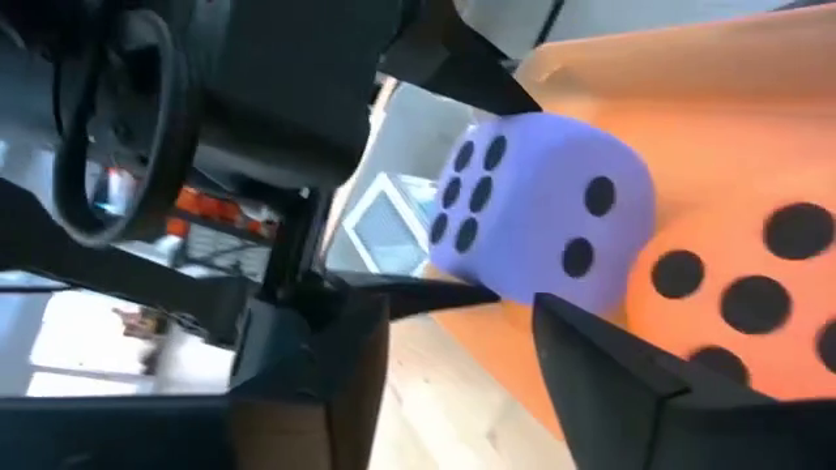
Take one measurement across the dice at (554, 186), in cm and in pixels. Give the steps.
Actual span ≈ 7.6 cm
Edges: (506, 296), (582, 123)
Span in pixels = sqrt((582 - 506)^2 + (296 - 123)^2) = 189 px
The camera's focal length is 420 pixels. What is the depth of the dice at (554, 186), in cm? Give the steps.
Depth = focal length * actual span / span in pixels = 420 * 7.6 / 189 = 16.9 cm
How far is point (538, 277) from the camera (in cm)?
16.7
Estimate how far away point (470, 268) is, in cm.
17.6
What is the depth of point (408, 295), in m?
0.15
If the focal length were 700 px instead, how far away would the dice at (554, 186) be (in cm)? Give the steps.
Depth = focal length * actual span / span in pixels = 700 * 7.6 / 189 = 28.1 cm
